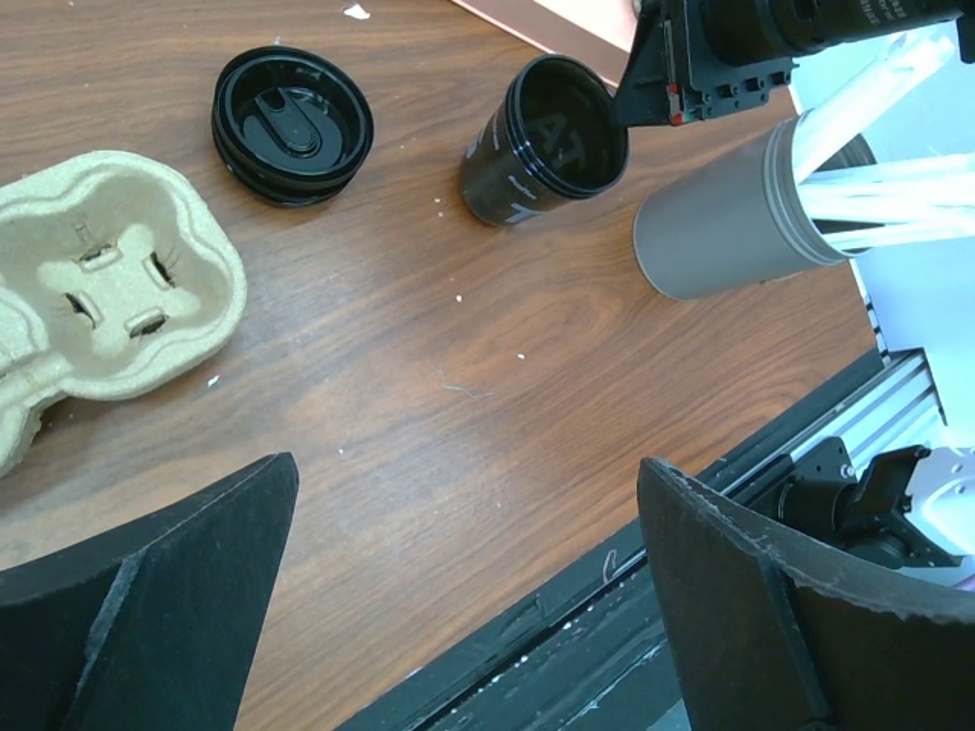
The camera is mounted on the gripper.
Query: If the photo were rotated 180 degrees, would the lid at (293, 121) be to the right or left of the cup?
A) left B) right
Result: B
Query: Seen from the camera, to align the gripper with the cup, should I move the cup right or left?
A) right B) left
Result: B
